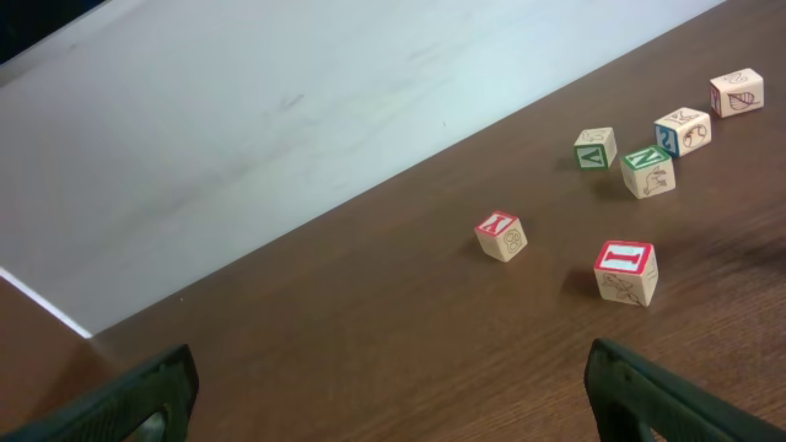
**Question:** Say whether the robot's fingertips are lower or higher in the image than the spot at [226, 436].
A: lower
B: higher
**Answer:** B

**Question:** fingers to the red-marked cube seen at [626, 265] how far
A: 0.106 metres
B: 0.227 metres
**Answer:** B

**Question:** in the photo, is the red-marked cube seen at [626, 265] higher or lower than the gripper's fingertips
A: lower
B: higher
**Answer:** B

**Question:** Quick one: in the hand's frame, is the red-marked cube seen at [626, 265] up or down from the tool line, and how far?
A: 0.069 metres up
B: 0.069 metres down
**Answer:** B

